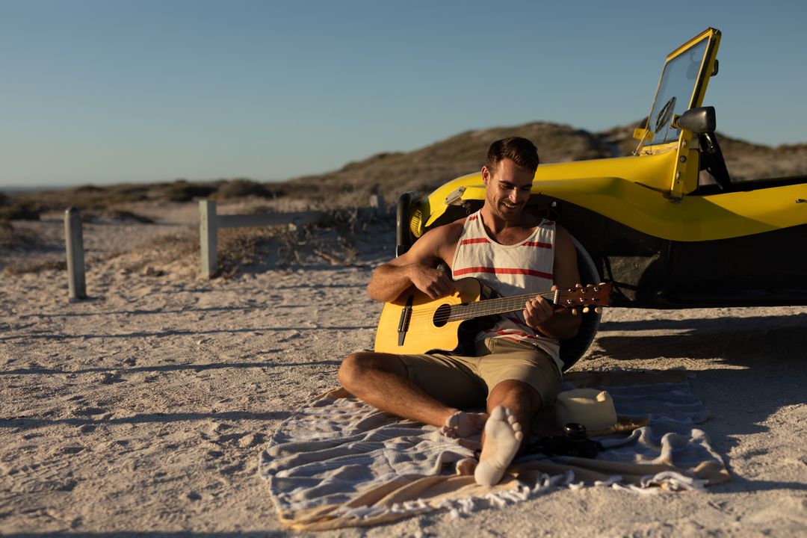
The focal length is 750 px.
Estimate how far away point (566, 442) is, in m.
3.523
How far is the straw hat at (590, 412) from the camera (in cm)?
385.2
